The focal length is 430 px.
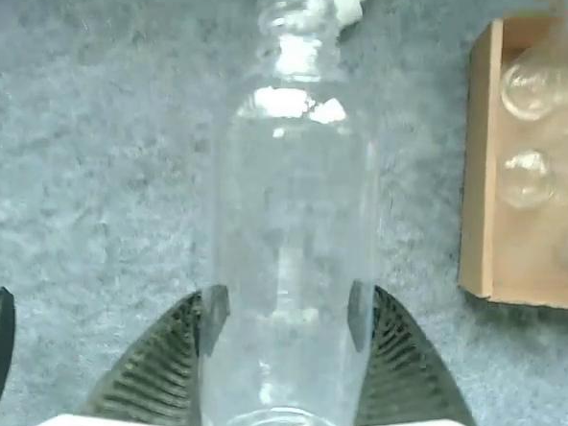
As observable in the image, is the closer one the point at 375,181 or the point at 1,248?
the point at 375,181

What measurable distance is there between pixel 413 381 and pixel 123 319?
0.233m

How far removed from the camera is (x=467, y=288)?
0.250 metres

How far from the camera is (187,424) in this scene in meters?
0.091

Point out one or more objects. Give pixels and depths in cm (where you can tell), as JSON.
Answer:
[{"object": "clear bottle", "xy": [293, 199]}, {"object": "box wall", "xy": [479, 159], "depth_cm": 24.9}]

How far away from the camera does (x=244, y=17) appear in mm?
282

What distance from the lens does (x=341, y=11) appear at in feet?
0.844

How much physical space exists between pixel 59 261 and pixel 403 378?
260 millimetres

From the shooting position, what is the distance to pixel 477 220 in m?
0.241

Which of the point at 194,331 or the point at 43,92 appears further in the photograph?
the point at 43,92

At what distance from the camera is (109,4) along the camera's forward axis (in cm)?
29.2

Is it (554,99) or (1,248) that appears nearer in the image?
(554,99)

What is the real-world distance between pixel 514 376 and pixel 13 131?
0.360m

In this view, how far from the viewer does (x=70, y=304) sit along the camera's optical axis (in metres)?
0.292

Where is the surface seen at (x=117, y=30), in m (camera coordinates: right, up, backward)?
(-0.109, 0.120, -0.291)

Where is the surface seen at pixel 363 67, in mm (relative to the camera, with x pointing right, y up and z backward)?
(50, 92, -273)

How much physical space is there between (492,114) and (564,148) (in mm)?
64

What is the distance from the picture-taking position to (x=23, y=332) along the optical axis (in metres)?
0.295
